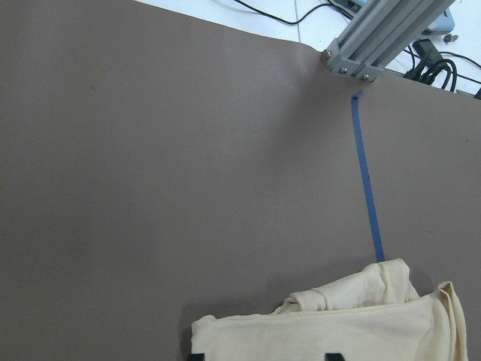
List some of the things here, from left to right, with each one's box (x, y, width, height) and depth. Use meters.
white cloth: [192, 259, 275, 102]; 0.310 m
black power adapter: [413, 39, 30, 28]; 0.691 m

